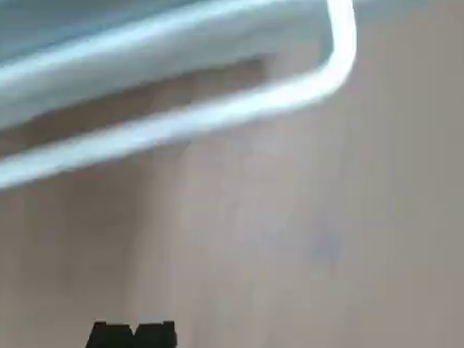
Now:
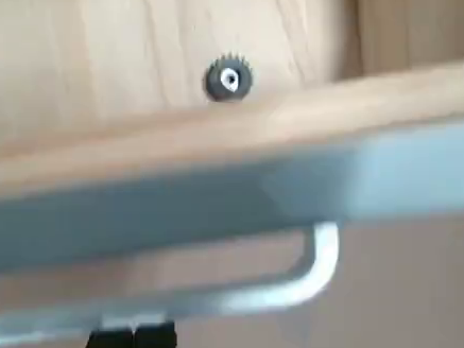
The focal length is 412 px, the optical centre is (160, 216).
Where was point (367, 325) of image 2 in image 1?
[395, 239]
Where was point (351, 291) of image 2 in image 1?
[375, 206]
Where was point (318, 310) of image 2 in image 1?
[342, 229]
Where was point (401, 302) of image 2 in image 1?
[428, 212]
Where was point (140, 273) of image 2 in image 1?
[159, 211]
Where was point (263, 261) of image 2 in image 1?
[282, 185]
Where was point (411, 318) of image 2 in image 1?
[439, 228]
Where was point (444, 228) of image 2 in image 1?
out of view
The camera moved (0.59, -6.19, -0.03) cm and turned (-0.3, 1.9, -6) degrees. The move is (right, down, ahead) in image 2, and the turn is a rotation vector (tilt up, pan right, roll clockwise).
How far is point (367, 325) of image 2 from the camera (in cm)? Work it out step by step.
Match in image 1: (395, 239)
Lens distortion: small
Corrected for the turn = (395, 239) rotated by (0.3, -1.9, 6) degrees = (374, 260)
Parallax in y = 260 - 325 = -65 px
Pixels from centre = 260 - 216 = 44 px
Depth = (focal length * move down - pixels from centre * move ahead) / parallax = (412 * (-6.19) - 44 * (-0.03)) / (-65) = (-2550.28 - (-1.32)) / (-65) = -2548.96 / (-65) = 39.2 cm
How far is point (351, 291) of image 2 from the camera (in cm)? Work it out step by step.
Match in image 1: (375, 206)
Lens distortion: small
Corrected for the turn = (375, 206) rotated by (0.3, -1.9, 6) degrees = (358, 225)
Parallax in y = 225 - 291 = -66 px
Pixels from centre = 225 - 216 = 9 px
Depth = (focal length * move down - pixels from centre * move ahead) / parallax = (412 * (-6.19) - 9 * (-0.03)) / (-66) = (-2550.28 - (-0.27)) / (-66) = -2550.01 / (-66) = 38.6 cm
